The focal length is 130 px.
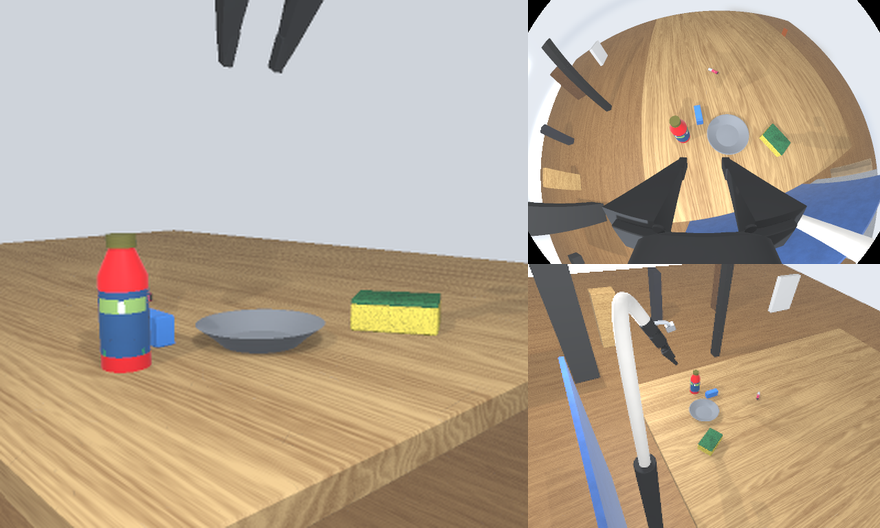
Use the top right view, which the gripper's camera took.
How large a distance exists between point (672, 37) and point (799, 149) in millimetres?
1028

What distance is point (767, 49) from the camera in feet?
2.116

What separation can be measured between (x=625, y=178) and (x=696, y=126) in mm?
1235

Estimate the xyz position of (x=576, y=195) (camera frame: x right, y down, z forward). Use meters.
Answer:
(-1.957, 0.965, 1.027)

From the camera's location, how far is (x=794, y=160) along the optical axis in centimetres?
40.3

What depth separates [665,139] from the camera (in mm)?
448

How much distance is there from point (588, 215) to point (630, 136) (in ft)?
3.642

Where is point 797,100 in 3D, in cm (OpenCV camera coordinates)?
(46.9, -15.8, 49.9)

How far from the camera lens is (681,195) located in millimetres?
378

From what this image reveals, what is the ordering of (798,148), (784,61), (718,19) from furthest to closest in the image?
(718,19) → (784,61) → (798,148)

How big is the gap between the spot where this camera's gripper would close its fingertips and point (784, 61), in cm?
85.0

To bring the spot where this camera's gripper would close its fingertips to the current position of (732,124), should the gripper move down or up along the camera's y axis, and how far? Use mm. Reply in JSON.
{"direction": "up", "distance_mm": 64}

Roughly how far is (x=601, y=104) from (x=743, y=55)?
5.829 ft

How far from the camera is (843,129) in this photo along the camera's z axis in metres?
0.438

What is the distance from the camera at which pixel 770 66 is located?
581 millimetres

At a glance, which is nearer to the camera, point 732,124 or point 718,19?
point 732,124

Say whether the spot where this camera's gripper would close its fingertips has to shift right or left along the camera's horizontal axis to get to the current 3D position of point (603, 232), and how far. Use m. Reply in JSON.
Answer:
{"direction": "left", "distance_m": 1.309}

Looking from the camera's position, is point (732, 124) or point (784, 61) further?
point (784, 61)

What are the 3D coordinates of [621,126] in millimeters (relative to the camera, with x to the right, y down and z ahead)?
(-1061, -75, 1385)

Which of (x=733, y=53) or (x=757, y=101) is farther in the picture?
(x=733, y=53)

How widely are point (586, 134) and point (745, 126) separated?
2.190 m

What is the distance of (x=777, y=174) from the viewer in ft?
1.279

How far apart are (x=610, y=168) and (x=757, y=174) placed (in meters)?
1.575

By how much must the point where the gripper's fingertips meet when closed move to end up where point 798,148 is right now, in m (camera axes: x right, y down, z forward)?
(0.393, 0.035, 0.276)

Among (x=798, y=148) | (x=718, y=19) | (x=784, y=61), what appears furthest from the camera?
(x=718, y=19)

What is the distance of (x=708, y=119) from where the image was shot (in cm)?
47.0

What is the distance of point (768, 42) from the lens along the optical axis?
68.7 cm
